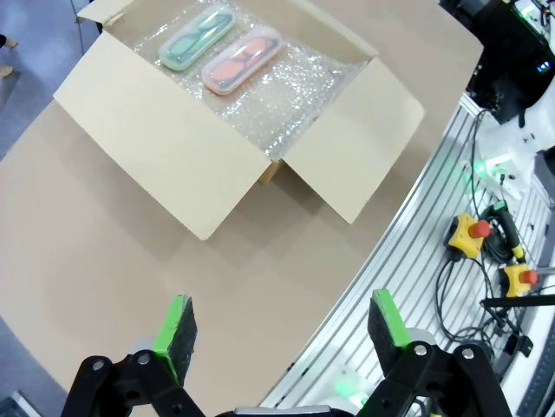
The surface at (x=351, y=318) lies at roughly 60.2 centimetres from the camera.
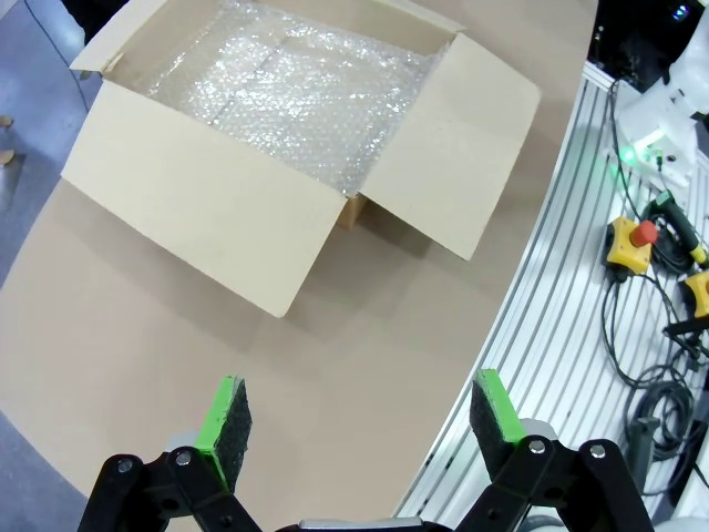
The surface at (x=85, y=89) lies at roughly 153.4 centimetres from the camera.
